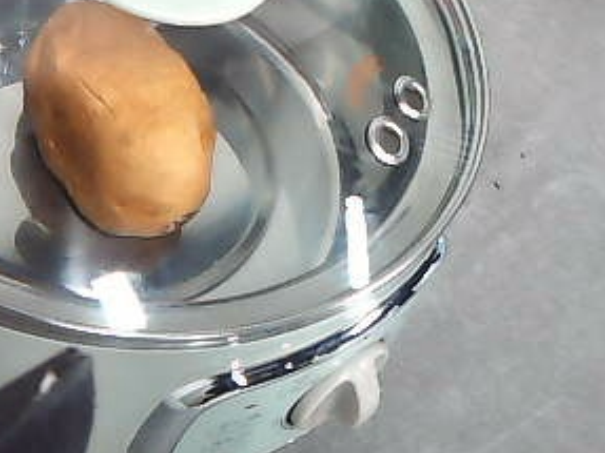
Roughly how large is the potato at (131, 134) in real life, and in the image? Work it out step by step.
True size ≈ 8.6 cm
Edge pixels: (49, 21), (190, 216)
Size in pixels = √((190 - 49)² + (216 - 21)²) = 241 px
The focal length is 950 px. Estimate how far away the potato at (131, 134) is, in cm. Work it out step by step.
Depth = focal length × true size / size in pixels = 950 × 8.6 / 241 = 33.9 cm
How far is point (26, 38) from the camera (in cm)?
39.9
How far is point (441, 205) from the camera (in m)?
0.322
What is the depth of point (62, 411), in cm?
11.4
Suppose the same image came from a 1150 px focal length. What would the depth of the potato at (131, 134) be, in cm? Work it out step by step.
Depth = focal length × true size / size in pixels = 1150 × 8.6 / 241 = 41.0 cm
